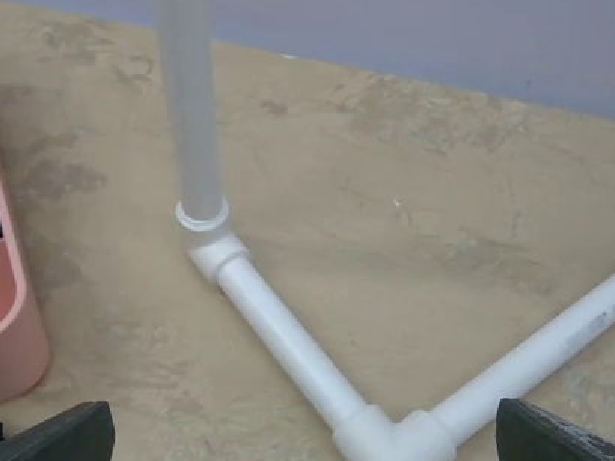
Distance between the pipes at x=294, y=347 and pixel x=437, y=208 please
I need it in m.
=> 0.171 meters
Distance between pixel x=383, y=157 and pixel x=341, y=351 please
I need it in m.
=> 0.175 meters
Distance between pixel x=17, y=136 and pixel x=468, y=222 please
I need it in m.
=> 0.355 meters
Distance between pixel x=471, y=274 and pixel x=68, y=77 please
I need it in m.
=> 0.371 meters
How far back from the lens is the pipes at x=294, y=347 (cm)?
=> 38.6 centimeters
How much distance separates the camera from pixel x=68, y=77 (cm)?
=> 56.1 centimeters
